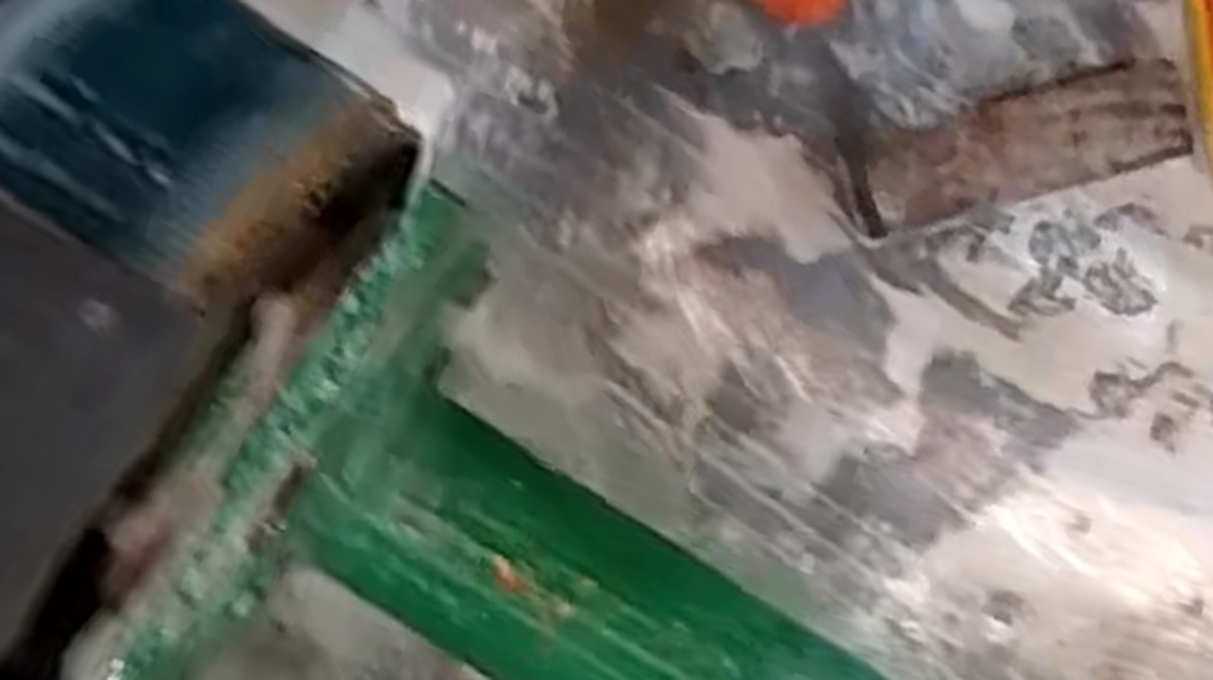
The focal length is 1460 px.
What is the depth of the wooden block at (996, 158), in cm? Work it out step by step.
Endpoints: (844, 192), (1187, 97)
Physical size ≈ 31.4 cm
Size in the image = √((1187 - 844)² + (192 - 97)²) = 356 px
Distance = focal length · physical size / size in the image = 1460 · 31.4 / 356 = 128.8 cm
